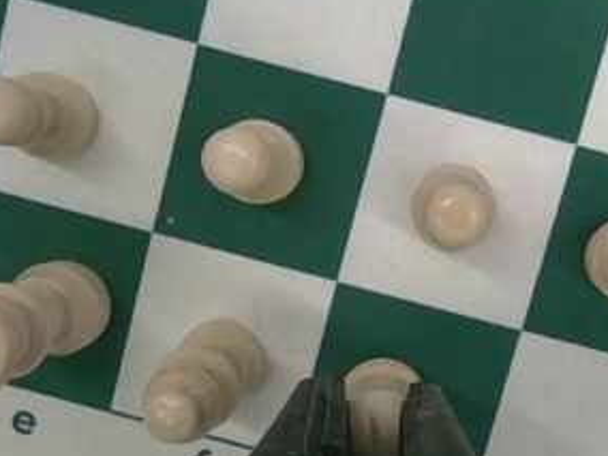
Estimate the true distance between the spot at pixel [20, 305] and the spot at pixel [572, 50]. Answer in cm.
10.7
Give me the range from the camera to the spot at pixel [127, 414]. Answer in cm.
18.9
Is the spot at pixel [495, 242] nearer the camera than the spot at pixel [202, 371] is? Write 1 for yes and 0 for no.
0
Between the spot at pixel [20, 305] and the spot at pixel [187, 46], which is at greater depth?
spot at pixel [187, 46]
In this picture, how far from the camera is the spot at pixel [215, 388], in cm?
15.2
